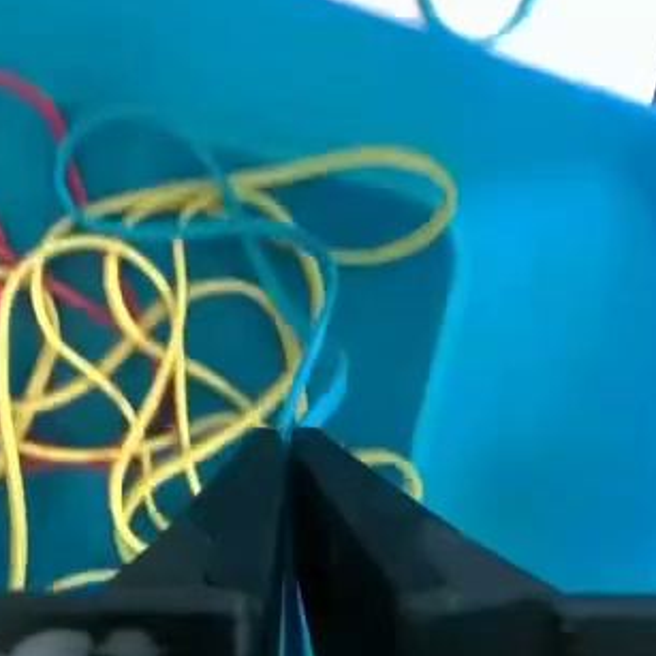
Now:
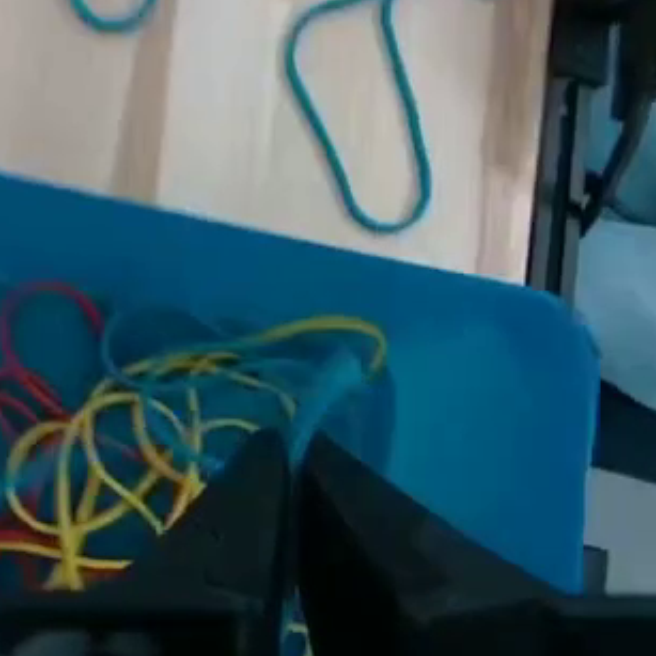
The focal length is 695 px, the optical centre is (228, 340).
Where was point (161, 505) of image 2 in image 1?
[134, 386]
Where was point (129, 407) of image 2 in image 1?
[96, 255]
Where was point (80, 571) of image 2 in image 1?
[24, 459]
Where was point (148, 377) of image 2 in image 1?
[122, 219]
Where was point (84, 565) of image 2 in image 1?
[30, 452]
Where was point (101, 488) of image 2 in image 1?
[55, 358]
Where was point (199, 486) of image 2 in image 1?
[186, 363]
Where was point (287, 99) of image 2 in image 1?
out of view
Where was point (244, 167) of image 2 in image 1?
out of view
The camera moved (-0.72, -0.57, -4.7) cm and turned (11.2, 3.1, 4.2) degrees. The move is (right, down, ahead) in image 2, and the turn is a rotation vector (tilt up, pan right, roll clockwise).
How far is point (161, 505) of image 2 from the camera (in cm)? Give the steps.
Match in image 1: (134, 386)
Lens distortion: small
Corrected for the turn = (134, 386) rotated by (-11.2, -3.1, -4.2) degrees = (100, 536)
Disparity in x = 100 − 161 = -61 px
Pixels from centre = 100 − 228 = -128 px
Depth = (focal length × move right − pixels from centre × move ahead) ÷ disparity = (695 × (-0.72) − (-128) × (-4.7)) ÷ (-61) = (-500.4 − 601.6) ÷ (-61) = -1102 ÷ (-61) = 18.1 cm
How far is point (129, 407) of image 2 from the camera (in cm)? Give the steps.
Match in image 1: (96, 255)
Lens distortion: small
Corrected for the turn = (96, 255) rotated by (-11.2, -3.1, -4.2) degrees = (56, 402)
Disparity in x = 56 − 129 = -73 px
Pixels from centre = 56 − 228 = -172 px
Depth = (focal length × move right − pixels from centre × move ahead) ÷ disparity = (695 × (-0.72) − (-172) × (-4.7)) ÷ (-73) = (-500.4 − 808.4) ÷ (-73) = -1308.8 ÷ (-73) = 17.9 cm
